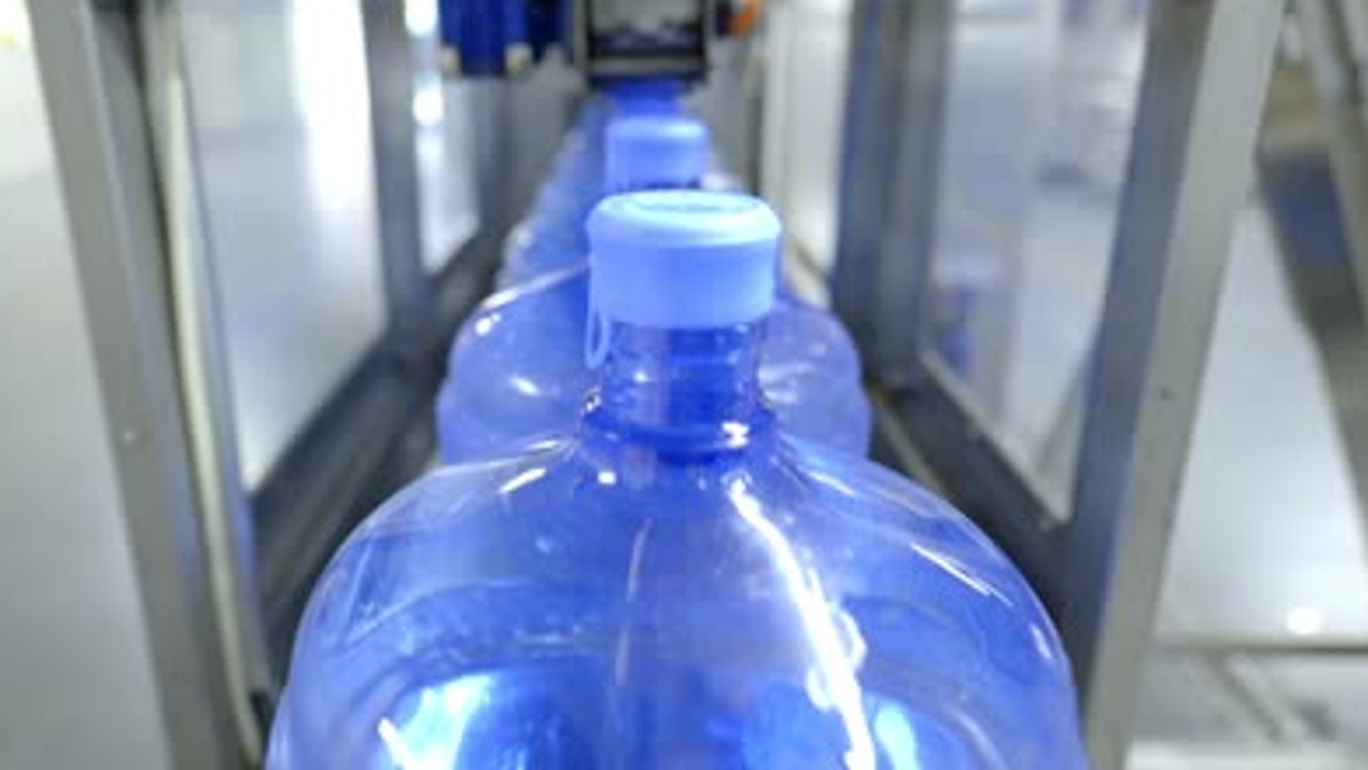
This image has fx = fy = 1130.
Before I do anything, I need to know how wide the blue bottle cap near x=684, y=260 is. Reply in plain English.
Close to 5.7 centimetres.
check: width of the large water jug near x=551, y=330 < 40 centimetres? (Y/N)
Y
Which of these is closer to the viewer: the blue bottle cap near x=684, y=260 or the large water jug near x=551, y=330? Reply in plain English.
The blue bottle cap is the nearer one.
